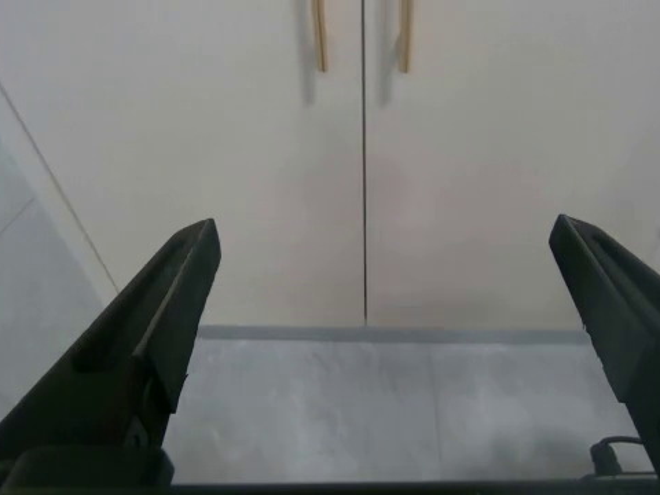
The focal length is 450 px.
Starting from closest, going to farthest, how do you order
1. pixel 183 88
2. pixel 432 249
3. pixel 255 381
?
pixel 183 88 < pixel 432 249 < pixel 255 381

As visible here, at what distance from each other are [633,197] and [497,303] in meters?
0.27

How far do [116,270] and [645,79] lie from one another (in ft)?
2.54

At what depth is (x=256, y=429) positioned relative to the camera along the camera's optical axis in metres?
0.82

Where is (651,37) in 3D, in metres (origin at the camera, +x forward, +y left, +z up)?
(0.442, -0.332, 0.217)

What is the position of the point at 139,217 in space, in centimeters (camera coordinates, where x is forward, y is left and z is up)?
(65.6, 27.1, 4.2)

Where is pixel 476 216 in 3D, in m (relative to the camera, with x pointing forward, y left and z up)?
(0.626, -0.208, 0.044)

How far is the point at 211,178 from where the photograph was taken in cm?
60.2

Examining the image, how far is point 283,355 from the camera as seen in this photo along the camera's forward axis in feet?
3.05

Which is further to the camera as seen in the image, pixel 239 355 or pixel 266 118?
pixel 239 355

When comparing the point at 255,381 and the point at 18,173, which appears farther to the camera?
the point at 255,381

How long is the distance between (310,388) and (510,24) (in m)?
0.69

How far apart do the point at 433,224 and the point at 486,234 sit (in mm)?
81

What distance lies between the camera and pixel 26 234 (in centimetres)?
62.2

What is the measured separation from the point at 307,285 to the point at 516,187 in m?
0.36

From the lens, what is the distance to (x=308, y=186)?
1.988ft

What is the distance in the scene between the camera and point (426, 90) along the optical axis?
1.642 feet

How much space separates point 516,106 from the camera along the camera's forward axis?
19.92 inches

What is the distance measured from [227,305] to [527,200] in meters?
0.52

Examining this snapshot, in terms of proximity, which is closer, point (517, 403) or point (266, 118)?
point (266, 118)

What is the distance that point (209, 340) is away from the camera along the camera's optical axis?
0.96 meters

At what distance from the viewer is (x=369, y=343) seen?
93.0 centimetres

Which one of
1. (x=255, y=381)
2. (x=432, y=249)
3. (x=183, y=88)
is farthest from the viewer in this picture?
(x=255, y=381)
